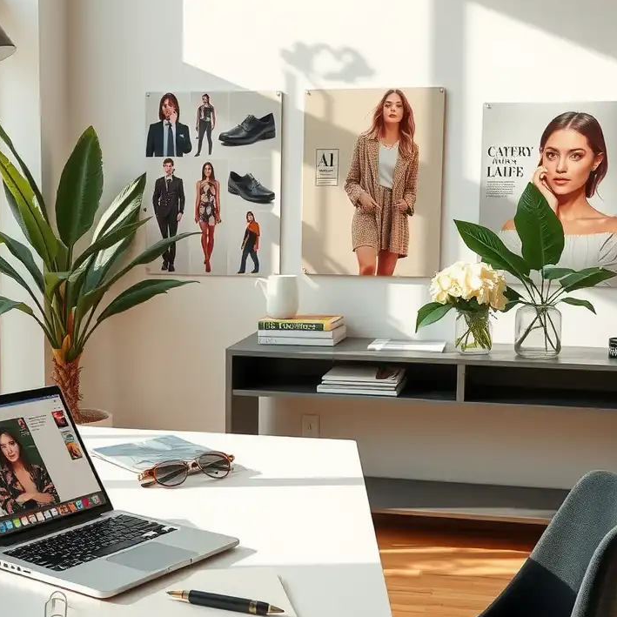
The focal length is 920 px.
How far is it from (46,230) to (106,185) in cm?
56

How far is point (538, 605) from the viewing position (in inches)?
64.6

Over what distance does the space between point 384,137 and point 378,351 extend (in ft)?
3.09

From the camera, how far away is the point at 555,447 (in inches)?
154

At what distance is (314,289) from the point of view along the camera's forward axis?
13.3 ft

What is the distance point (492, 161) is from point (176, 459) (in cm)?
244

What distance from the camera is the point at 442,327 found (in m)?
3.97

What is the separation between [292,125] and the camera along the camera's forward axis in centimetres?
398

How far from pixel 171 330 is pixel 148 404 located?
0.36 metres

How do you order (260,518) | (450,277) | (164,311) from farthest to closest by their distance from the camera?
(164,311), (450,277), (260,518)

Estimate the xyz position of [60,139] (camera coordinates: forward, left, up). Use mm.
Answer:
(4097, 1120, 762)

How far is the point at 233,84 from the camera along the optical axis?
4.00m

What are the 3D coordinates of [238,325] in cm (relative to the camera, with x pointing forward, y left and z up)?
(410, 31, -8)

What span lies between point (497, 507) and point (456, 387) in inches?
19.4

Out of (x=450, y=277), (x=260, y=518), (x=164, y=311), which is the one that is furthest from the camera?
(x=164, y=311)

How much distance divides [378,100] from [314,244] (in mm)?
675

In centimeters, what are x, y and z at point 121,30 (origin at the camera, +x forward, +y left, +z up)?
(408, 84, 125)

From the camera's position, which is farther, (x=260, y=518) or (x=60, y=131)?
(x=60, y=131)

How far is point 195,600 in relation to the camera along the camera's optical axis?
46.6 inches

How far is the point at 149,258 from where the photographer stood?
147 inches

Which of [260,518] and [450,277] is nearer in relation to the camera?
[260,518]

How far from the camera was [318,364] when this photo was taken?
13.3 feet
